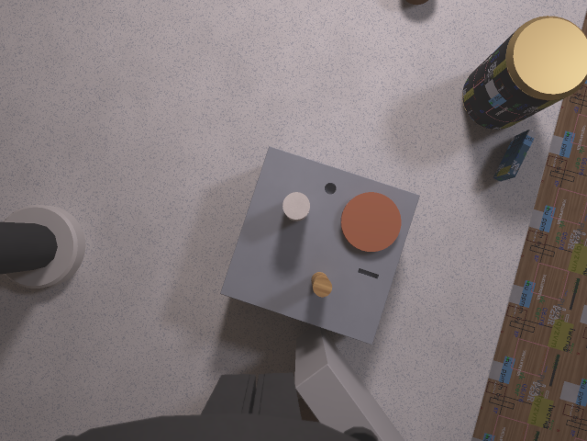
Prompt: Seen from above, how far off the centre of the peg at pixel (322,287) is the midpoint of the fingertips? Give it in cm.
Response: around 2.8 centimeters

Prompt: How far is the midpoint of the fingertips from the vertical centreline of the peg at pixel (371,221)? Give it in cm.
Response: around 9.1 centimeters

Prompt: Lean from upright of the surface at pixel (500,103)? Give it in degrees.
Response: around 0 deg

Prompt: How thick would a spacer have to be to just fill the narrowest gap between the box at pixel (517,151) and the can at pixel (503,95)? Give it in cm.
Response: around 1.1 centimeters

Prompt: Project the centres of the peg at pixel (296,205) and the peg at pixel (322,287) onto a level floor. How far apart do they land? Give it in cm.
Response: around 6.9 centimeters

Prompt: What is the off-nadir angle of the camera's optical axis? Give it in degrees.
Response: around 2 deg

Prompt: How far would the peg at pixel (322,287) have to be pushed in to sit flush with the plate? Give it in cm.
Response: around 5.5 centimeters

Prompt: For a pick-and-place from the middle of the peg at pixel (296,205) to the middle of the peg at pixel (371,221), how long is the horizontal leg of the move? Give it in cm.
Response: around 6.9 centimeters

